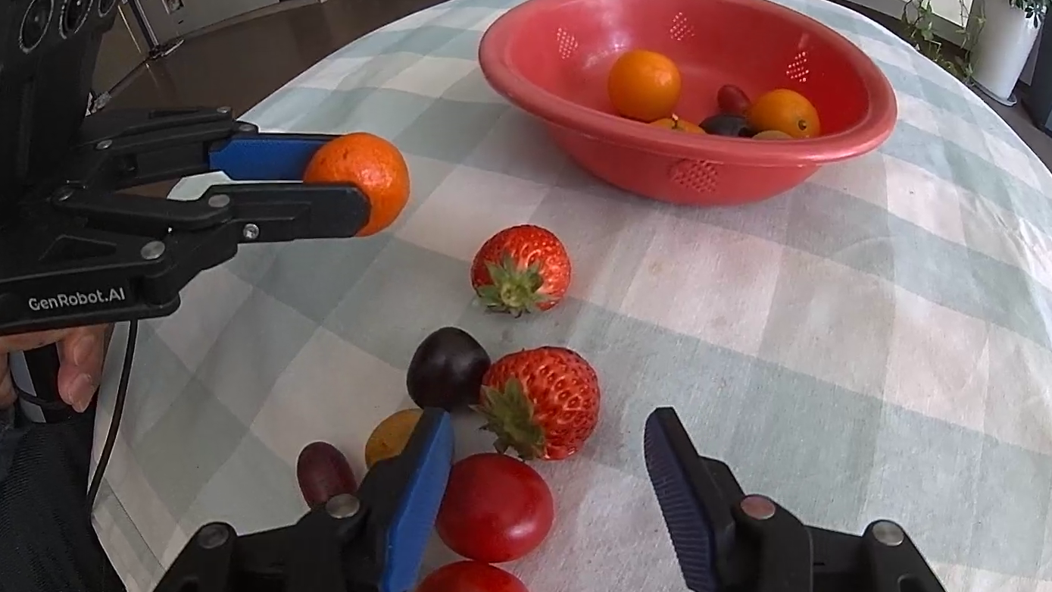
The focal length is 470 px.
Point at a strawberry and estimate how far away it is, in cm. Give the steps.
Position in the image: (537, 395)
Endpoints: (481, 402), (599, 402)
Apparent size = 599 − 481 = 118 px
Physical size ≈ 3.3 cm
Depth = focal length × physical size ÷ apparent size = 470 × 3.3 ÷ 118 = 13.1 cm
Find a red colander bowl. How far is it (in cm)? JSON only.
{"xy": [550, 52], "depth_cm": 22.6}
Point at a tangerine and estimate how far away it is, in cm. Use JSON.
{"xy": [369, 162], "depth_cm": 14.1}
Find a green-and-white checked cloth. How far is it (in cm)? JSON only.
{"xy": [903, 340], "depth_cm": 14.2}
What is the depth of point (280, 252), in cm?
20.8
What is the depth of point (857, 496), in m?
0.116
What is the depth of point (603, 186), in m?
0.207
